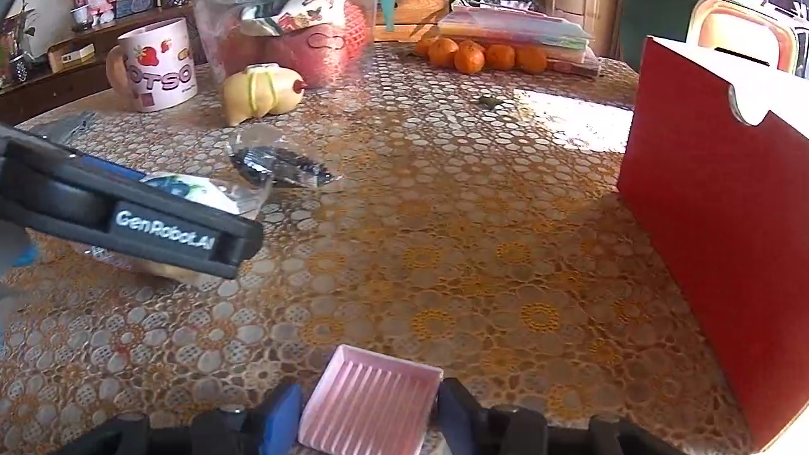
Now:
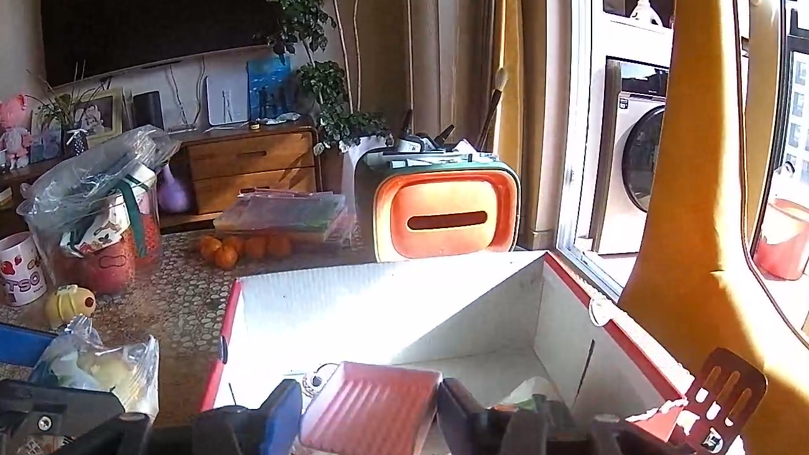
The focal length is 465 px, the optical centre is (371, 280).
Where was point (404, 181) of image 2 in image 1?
[715, 6]
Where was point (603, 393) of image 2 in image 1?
out of view
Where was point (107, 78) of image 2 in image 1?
out of view
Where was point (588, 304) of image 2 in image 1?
out of view
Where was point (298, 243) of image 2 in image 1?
[552, 60]
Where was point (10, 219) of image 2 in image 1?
[93, 74]
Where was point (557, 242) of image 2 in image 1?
hidden
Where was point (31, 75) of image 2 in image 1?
out of view
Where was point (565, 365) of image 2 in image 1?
out of view
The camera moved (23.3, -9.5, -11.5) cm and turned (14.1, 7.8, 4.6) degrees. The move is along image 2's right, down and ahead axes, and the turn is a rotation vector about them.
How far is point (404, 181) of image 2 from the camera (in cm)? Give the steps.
Same point in image 1: (715, 6)
Lens distortion: too large to triangulate
Depth ≈ 51.1 cm
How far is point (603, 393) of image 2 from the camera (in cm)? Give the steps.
Same point in image 1: out of view, so can't triangulate
Depth ≈ 30.1 cm
